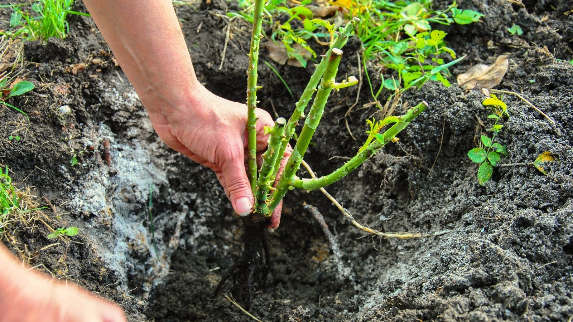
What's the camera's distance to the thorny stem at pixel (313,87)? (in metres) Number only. 0.46
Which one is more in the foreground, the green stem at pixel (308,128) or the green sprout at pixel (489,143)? green stem
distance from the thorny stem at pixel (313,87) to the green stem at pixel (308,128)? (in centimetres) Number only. 4
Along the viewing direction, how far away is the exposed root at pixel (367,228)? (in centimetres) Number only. 55
